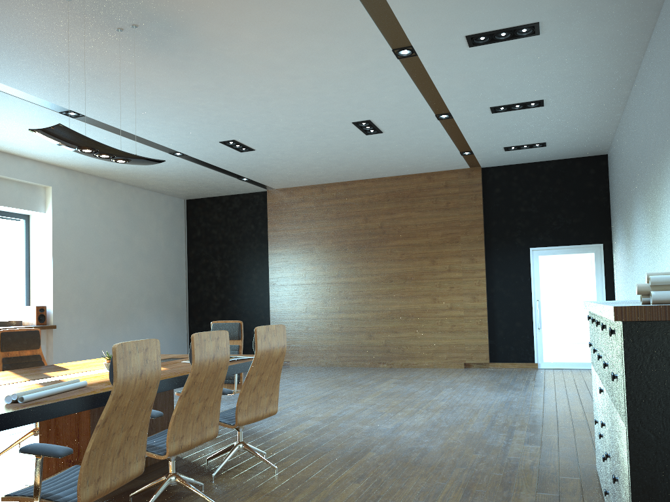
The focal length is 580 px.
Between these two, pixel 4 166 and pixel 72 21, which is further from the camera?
pixel 4 166

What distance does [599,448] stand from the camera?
12.5 feet

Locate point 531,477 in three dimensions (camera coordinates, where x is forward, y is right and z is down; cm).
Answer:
(410, 139, 142)

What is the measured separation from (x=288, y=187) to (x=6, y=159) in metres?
5.17

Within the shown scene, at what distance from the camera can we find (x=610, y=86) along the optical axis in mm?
6784

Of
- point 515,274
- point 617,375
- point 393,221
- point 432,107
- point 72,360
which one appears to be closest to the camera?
point 617,375

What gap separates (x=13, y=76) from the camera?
19.6ft

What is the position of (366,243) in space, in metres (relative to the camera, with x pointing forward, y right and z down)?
(11.44, 0.61, -0.68)

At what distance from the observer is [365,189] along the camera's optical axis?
11478mm

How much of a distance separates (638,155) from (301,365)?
7371 millimetres

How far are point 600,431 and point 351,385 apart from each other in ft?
18.3

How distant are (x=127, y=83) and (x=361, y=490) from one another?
4.88 m

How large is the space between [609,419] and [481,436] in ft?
8.49

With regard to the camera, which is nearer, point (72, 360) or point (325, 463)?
point (325, 463)

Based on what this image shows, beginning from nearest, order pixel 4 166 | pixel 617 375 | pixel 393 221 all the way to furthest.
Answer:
pixel 617 375, pixel 4 166, pixel 393 221

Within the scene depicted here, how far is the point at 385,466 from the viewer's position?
4490 mm

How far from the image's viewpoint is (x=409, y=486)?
398 cm

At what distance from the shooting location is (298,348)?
1190 cm

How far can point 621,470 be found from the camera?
2419 mm

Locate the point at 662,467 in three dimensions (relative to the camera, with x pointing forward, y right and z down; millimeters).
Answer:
(2083, 1177, 681)

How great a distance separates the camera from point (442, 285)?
1088 cm

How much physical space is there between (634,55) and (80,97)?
6.01m

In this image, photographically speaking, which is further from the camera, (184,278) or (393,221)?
(184,278)
